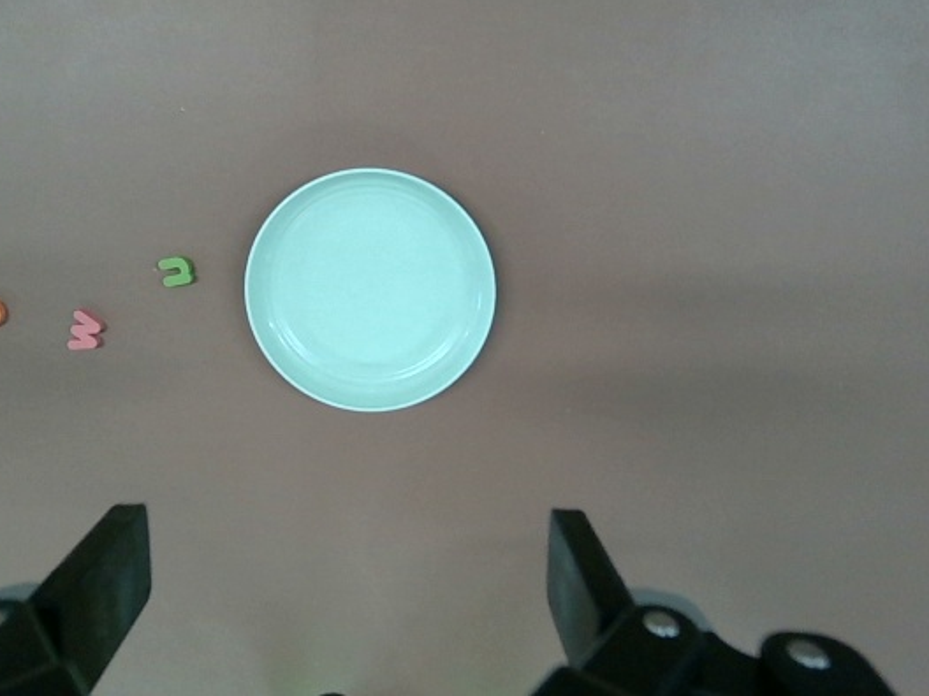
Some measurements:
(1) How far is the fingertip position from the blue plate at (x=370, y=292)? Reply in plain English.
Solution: Around 397 millimeters to the blue plate at (x=370, y=292).
